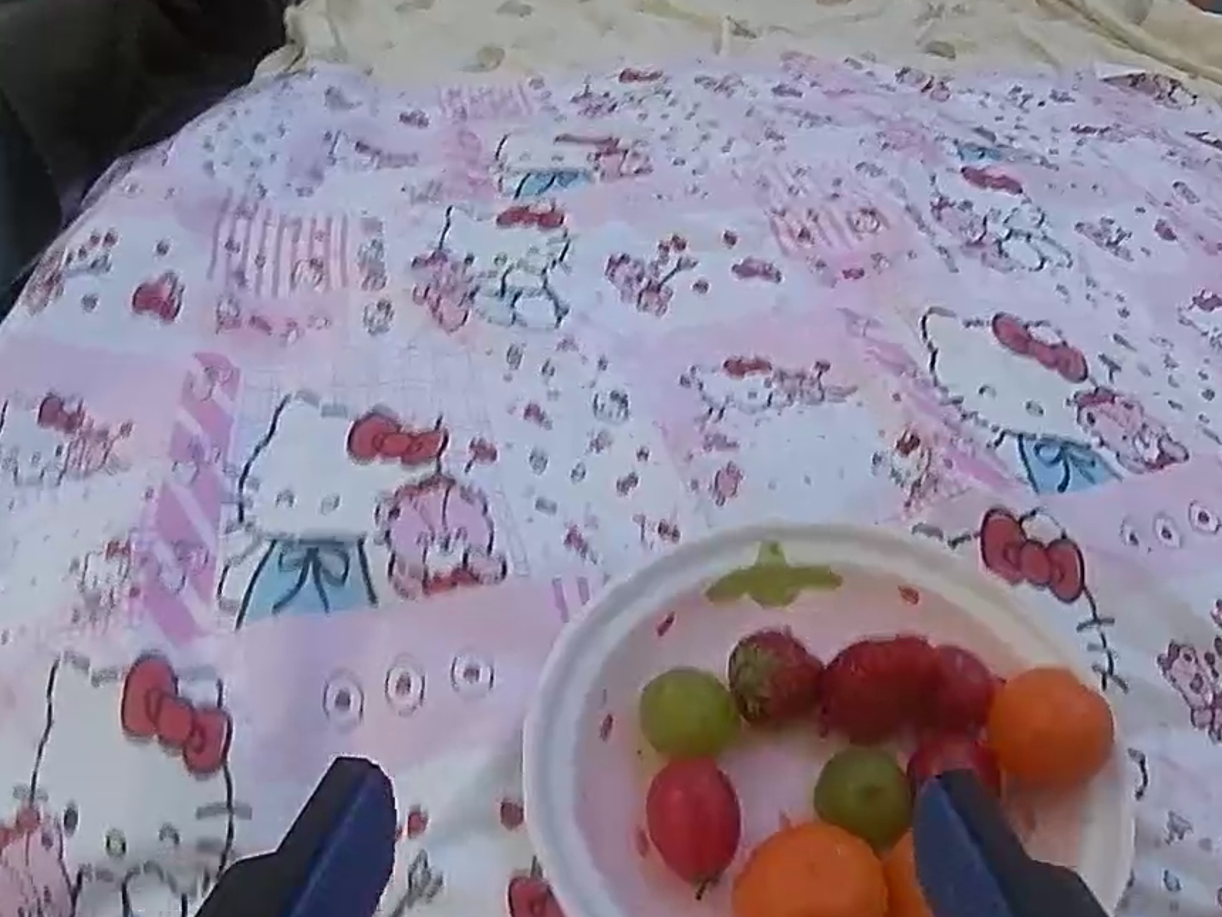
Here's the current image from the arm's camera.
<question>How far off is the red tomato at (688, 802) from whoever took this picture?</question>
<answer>The camera is 9.9 inches from the red tomato at (688, 802).</answer>
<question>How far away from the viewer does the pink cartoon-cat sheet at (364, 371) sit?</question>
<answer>It's about 15.3 inches away.</answer>
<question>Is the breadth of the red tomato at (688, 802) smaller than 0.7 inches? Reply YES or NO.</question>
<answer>NO</answer>
